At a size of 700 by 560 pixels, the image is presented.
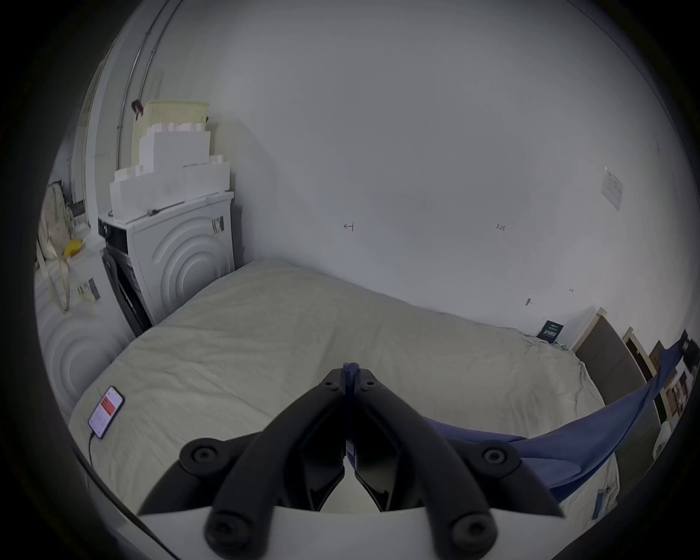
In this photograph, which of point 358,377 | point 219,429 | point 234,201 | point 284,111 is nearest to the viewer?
point 358,377

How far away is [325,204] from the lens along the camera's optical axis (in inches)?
35.17

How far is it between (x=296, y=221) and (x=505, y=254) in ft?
3.276

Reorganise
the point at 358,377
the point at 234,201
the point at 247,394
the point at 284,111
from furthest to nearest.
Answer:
the point at 234,201, the point at 284,111, the point at 247,394, the point at 358,377

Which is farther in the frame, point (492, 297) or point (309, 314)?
point (492, 297)

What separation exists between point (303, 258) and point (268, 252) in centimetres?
22.8

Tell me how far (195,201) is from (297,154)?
497 mm

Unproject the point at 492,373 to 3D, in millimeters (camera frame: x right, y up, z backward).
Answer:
(532, -350, -608)

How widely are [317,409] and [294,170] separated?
99.4 cm

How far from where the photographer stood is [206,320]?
584 mm

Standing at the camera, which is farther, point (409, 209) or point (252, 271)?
point (252, 271)

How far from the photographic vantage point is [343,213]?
0.889 m

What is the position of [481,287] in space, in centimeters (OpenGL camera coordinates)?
(61.9, -3.0, -85.5)

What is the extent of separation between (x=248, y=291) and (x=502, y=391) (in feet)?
3.414

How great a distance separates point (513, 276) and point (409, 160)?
70.9 centimetres

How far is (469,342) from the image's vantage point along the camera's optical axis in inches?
29.80

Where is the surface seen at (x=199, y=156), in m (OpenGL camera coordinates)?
(-0.650, 0.535, -0.630)

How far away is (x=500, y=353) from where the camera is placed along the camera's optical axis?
0.706 m

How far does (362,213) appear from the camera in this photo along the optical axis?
86.6 cm

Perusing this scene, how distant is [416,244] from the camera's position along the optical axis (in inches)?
34.01

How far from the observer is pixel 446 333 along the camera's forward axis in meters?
0.792

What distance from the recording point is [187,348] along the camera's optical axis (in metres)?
0.473

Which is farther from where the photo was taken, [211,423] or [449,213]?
[449,213]
